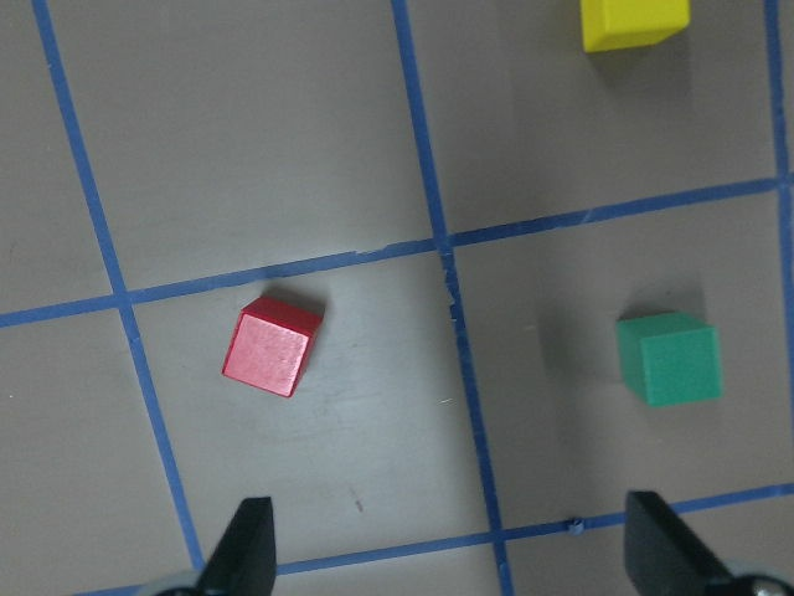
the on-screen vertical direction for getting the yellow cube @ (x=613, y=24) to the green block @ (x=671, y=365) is down
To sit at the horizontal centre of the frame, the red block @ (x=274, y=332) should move right.
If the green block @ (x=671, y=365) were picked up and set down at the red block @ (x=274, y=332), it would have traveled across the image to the left.
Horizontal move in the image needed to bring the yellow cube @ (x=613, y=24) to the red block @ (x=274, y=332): left.
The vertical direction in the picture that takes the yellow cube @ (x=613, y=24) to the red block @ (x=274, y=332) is down.
